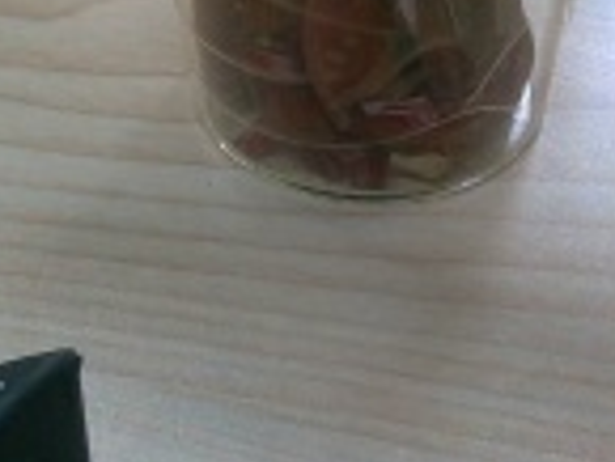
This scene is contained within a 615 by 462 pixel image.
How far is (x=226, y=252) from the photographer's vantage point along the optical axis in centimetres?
14.9

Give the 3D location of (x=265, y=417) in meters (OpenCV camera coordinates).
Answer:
(-0.005, 0.026, 0.128)

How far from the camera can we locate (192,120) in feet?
0.56

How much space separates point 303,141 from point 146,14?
0.196 feet

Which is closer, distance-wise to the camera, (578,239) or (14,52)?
(578,239)

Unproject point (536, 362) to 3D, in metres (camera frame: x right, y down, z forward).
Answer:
(0.034, 0.019, 0.132)

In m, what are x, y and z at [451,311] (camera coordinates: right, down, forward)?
(0.022, 0.012, 0.139)

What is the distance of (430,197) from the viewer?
0.504 feet

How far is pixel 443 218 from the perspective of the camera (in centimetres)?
15.2

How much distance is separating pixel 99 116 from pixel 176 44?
0.02 meters

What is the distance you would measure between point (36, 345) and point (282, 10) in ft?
0.19

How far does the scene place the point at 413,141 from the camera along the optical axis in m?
0.14

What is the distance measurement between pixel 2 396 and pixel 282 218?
0.08m

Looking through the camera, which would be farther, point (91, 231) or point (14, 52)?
point (14, 52)

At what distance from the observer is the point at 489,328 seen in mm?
136

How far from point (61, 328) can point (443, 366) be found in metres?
0.06

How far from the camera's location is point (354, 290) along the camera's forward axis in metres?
0.14

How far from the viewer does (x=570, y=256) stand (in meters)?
0.14

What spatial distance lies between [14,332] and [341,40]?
0.06 m

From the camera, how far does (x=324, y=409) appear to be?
12.8 centimetres
